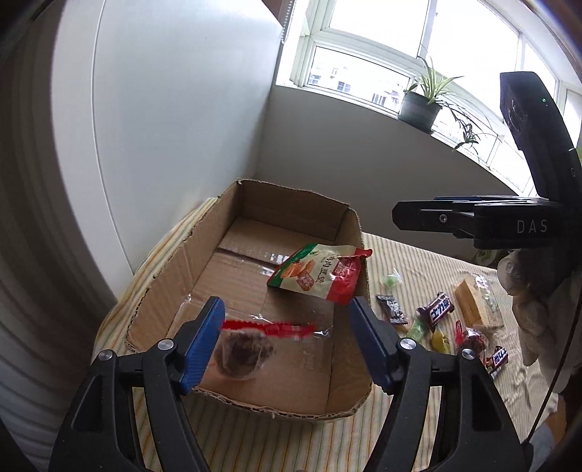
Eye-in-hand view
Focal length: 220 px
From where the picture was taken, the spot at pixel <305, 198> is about 30.3 centimetres away.
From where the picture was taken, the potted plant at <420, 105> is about 53.4 centimetres away.
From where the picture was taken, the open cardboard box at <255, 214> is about 32.4 centimetres away.
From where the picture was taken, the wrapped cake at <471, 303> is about 25.2 centimetres away.
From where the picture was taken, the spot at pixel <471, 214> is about 8.0 centimetres away.
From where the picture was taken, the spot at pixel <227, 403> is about 9.8 centimetres away.
